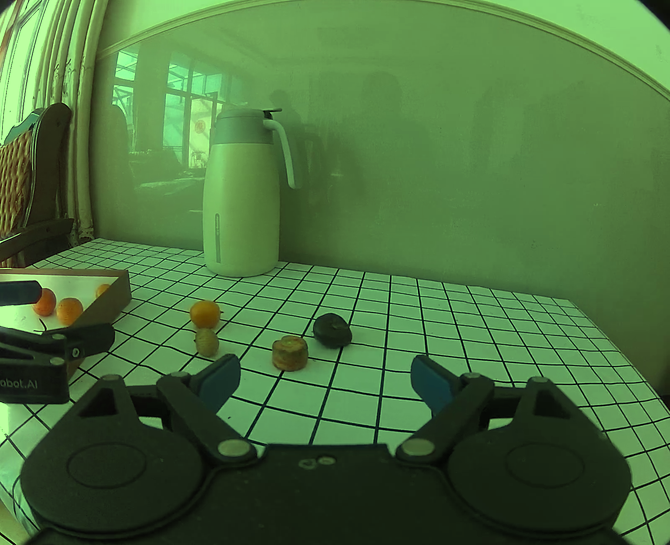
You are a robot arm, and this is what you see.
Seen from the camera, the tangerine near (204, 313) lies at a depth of 33.8 cm.
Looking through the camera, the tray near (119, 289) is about 35.2 cm away.
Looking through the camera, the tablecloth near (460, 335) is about 37.3 cm away.
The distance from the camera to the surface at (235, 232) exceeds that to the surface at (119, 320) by 12.8 cm.
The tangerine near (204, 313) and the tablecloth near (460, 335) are 31.5 cm apart.
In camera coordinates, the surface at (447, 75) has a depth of 44.0 cm.
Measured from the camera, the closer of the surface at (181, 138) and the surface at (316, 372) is the surface at (316, 372).
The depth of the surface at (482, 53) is 40.5 cm.
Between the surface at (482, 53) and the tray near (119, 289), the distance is 71.4 cm.
